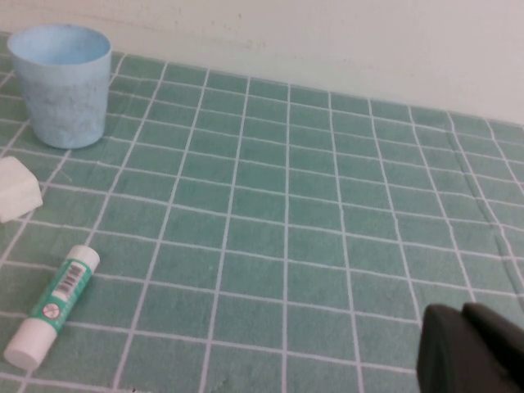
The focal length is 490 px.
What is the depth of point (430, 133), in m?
0.565
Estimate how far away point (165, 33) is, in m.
0.574
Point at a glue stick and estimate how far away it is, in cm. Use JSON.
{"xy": [51, 306], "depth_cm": 29.2}
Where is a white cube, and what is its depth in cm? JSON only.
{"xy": [17, 187], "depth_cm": 35.3}
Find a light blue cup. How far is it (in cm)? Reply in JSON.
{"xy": [65, 84], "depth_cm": 38.6}
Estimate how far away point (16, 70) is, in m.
0.385
